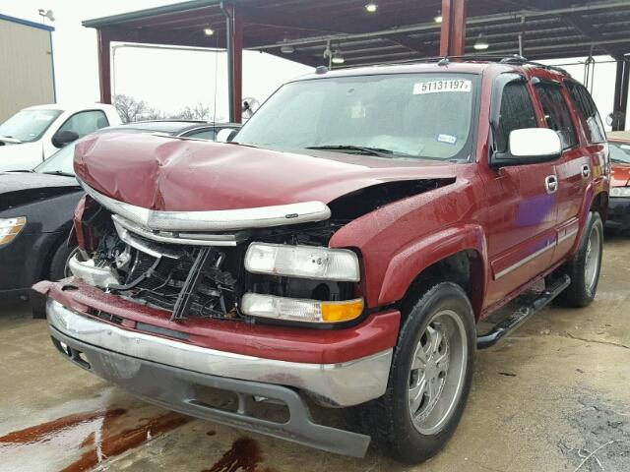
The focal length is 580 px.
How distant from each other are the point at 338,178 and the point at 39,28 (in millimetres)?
20866

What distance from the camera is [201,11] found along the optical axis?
45.1 feet

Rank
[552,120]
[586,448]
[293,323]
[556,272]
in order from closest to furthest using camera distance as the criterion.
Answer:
1. [293,323]
2. [586,448]
3. [552,120]
4. [556,272]

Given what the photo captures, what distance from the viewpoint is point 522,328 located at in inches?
182

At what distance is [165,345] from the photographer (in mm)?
2156

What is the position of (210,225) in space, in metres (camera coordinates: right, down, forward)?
(-0.39, -0.04, 2.15)

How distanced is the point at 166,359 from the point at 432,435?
126 cm

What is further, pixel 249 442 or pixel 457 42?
pixel 457 42

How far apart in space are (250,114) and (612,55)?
17608 millimetres

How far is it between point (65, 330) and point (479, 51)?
1839 centimetres

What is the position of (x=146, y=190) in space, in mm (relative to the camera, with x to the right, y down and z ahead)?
(-688, -187, 2361)

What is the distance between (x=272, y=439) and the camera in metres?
2.87

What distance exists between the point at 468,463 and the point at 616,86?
20.3 meters

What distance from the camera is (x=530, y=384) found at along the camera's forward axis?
3535 mm

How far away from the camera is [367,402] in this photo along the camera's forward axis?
7.59ft

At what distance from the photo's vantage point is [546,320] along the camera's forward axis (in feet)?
15.9

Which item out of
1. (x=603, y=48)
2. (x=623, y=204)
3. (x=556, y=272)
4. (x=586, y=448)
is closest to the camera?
(x=586, y=448)

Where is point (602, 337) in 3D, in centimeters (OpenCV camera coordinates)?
(219, 77, 440)

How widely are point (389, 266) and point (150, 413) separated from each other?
5.67 ft

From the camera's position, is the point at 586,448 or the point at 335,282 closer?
the point at 335,282

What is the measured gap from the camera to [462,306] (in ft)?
8.87

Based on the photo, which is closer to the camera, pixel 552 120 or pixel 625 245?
pixel 552 120

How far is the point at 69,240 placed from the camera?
10.9 feet
